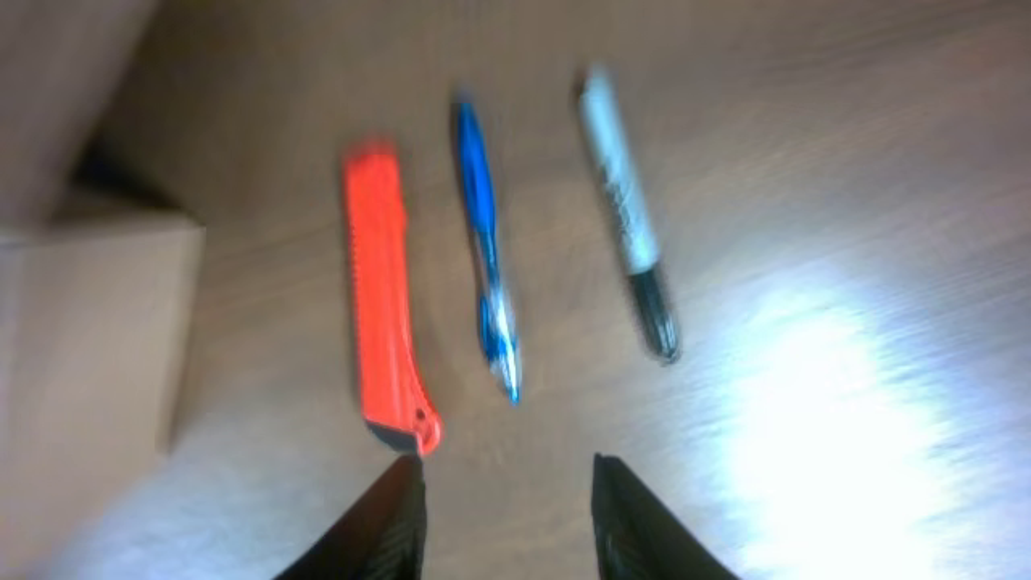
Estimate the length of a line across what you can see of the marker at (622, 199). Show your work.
Real span ≈ 14.3 cm
Edge pixels: (586, 69), (668, 361)
Span in pixels = √((668 − 586)² + (361 − 69)²) = 303 px
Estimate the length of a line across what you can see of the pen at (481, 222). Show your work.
Real span ≈ 14.0 cm
Edge pixels: (465, 102), (506, 393)
Span in pixels = √((506 − 465)² + (393 − 102)²) = 294 px
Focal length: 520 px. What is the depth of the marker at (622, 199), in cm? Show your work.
Depth = focal length × real span ÷ span in pixels = 520 × 14.3 ÷ 303 = 24.5 cm
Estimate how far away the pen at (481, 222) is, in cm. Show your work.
Depth = focal length × real span ÷ span in pixels = 520 × 14.0 ÷ 294 = 24.8 cm
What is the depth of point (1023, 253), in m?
0.252
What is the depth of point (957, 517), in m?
0.281
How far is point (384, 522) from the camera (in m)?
0.068
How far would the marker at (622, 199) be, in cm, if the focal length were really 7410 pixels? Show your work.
Depth = focal length × real span ÷ span in pixels = 7410 × 14.3 ÷ 303 = 349.7 cm
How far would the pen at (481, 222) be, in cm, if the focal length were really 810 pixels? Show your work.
Depth = focal length × real span ÷ span in pixels = 810 × 14.0 ÷ 294 = 38.6 cm
